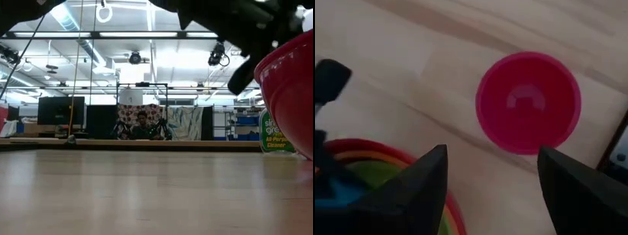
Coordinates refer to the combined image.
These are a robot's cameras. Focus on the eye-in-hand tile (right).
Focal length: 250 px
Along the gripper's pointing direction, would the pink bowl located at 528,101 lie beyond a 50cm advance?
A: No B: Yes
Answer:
A
